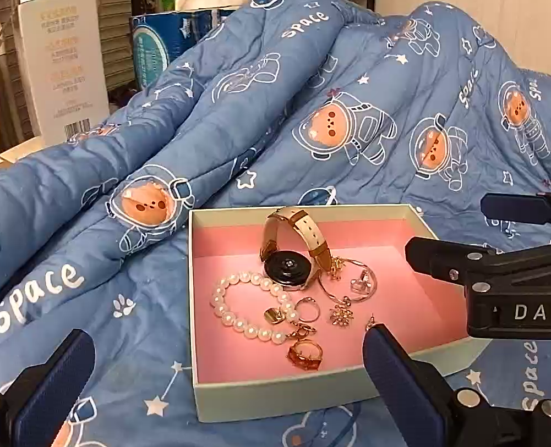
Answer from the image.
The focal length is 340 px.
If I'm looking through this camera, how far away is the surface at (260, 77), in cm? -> 32.0
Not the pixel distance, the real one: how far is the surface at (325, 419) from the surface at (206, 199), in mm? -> 210
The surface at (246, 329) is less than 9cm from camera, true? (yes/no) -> No
